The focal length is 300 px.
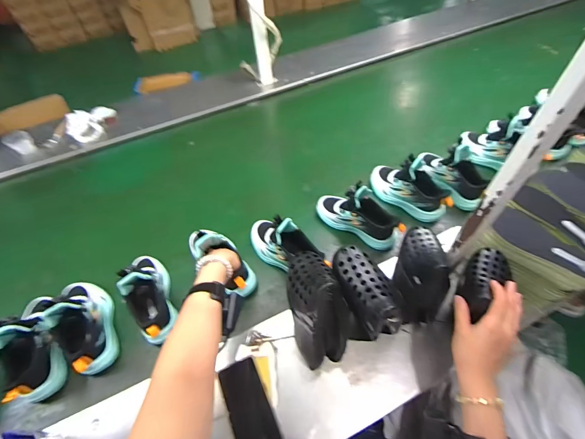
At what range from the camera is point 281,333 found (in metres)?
0.609

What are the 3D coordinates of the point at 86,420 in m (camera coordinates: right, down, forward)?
(-0.356, 0.346, 0.522)

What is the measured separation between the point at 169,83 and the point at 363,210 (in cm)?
142.5

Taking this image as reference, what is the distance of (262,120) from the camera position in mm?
1095

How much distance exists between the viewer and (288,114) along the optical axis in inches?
42.15

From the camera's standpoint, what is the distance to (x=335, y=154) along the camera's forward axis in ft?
3.463

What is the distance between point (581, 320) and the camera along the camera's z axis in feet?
4.322

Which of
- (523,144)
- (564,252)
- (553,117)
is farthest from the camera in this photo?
(564,252)

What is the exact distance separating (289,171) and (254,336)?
2.132ft

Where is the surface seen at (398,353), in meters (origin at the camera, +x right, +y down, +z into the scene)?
(0.198, 0.250, 0.565)

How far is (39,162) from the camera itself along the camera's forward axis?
38.15 inches

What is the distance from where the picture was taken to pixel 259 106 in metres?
1.102

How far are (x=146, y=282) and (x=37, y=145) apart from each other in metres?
0.734

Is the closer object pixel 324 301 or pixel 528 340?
pixel 324 301

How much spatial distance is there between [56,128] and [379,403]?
1215 millimetres

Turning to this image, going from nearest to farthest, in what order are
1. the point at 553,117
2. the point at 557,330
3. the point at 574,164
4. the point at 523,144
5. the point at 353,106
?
the point at 553,117 < the point at 523,144 < the point at 574,164 < the point at 353,106 < the point at 557,330

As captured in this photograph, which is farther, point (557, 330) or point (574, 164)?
point (557, 330)

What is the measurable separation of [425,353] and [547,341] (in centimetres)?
91.5

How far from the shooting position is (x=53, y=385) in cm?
55.3

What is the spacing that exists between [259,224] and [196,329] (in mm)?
353

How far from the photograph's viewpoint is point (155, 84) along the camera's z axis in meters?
1.602

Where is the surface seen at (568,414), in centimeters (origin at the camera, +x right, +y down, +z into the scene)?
(54.3, 38.3, 59.5)

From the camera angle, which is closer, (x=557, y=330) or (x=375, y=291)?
(x=375, y=291)
